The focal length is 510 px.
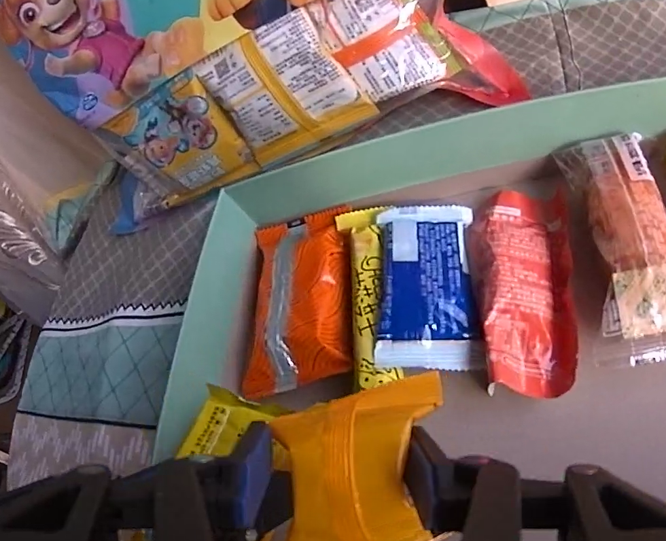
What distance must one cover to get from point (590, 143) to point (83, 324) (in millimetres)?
429

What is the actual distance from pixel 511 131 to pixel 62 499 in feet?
0.859

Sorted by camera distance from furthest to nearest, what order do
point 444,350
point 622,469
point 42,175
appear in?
point 42,175
point 444,350
point 622,469

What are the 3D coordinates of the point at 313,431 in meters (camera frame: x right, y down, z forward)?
(-0.005, 0.041, 0.125)

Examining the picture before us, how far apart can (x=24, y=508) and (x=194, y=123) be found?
0.343m

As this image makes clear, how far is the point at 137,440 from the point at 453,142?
0.922 ft

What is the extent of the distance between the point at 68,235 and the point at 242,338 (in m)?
0.385

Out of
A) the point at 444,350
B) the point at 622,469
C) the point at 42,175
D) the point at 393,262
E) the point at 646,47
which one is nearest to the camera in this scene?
the point at 622,469

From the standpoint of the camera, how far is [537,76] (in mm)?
331

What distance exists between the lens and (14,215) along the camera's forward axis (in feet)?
1.695

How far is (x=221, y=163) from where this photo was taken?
15.48 inches

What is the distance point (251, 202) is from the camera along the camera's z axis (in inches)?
12.90

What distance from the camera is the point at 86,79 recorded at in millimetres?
361

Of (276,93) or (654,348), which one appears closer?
(654,348)

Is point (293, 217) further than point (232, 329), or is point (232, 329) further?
point (293, 217)

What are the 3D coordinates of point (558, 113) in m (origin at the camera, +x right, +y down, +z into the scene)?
(0.119, -0.086, 0.242)

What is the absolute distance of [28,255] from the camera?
1.781 feet

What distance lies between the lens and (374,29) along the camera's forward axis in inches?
12.30

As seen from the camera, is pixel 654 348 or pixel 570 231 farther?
pixel 570 231

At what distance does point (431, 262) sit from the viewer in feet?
0.841

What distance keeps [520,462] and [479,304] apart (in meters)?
0.079

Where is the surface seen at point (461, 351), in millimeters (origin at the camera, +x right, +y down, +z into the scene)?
(60, 37, 228)

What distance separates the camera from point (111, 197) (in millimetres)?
518
